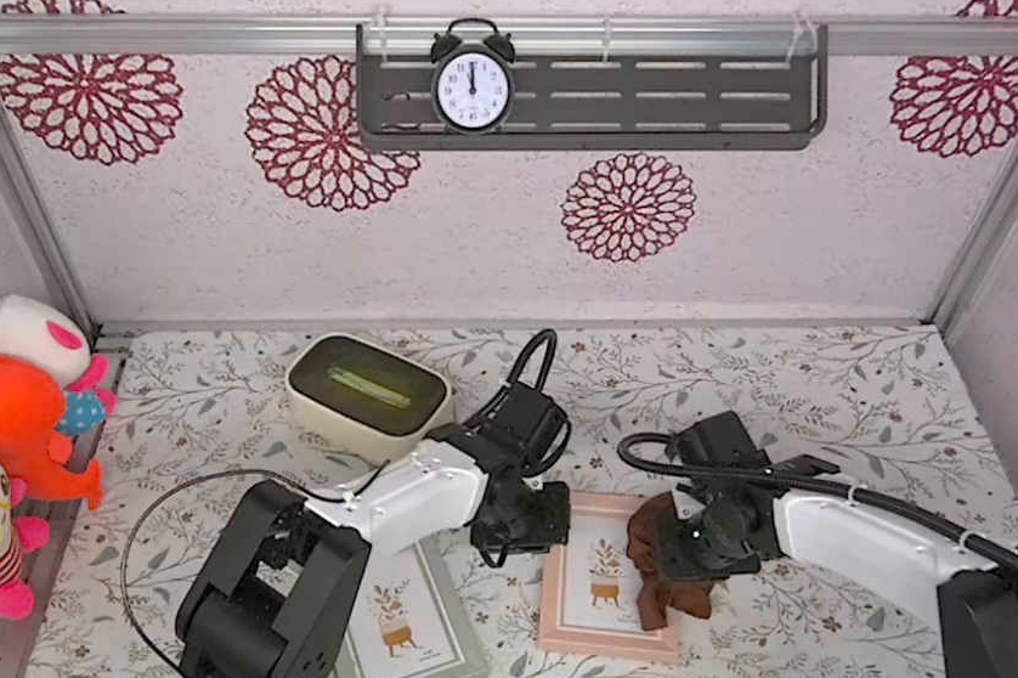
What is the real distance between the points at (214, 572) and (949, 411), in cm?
95.8
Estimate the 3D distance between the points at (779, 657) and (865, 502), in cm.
36.5
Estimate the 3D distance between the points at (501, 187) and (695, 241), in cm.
27.2
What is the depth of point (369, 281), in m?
1.235
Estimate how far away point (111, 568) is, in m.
1.012
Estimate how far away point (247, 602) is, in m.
0.583
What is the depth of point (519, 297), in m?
1.260
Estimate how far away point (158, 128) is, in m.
1.047
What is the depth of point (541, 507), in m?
0.910
